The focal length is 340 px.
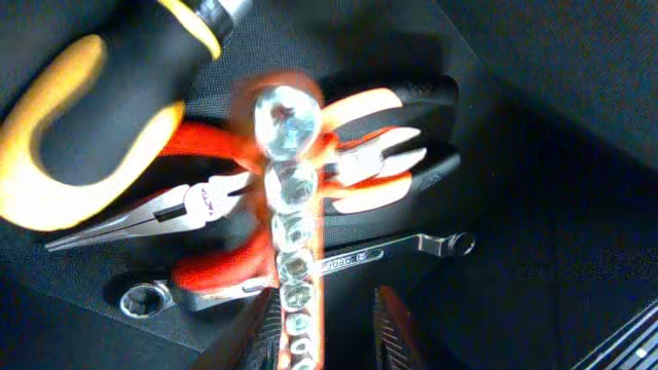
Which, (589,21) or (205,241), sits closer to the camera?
(589,21)

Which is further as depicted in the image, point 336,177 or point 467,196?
point 467,196

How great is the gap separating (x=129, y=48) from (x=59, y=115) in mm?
22

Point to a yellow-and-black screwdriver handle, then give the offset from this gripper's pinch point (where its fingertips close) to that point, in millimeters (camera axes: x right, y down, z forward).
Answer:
(93, 144), offset (-56, -44, -16)

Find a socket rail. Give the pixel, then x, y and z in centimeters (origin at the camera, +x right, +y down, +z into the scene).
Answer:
(291, 247), at (-1.1, 1.8, 9.7)

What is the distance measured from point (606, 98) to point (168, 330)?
0.199m

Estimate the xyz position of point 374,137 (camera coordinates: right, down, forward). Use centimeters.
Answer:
(1.7, -1.9, 13.0)

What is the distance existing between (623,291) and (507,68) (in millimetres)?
93

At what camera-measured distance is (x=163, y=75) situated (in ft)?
0.278

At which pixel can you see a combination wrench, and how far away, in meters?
(400, 247), 0.172 meters

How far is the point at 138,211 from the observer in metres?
0.122

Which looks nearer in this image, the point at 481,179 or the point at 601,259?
the point at 601,259

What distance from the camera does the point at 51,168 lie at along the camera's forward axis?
0.077 meters

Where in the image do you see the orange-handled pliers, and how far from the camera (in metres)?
(190, 201), 0.126 metres

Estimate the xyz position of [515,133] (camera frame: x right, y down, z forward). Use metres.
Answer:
(0.092, -0.026, 0.164)

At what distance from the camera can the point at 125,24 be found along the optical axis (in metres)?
0.080

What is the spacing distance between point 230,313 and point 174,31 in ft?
0.430

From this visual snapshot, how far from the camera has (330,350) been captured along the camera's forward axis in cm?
19.1

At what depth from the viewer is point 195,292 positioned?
0.138 meters

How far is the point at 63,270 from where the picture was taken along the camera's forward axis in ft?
0.442

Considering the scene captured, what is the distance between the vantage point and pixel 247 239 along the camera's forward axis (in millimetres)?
148
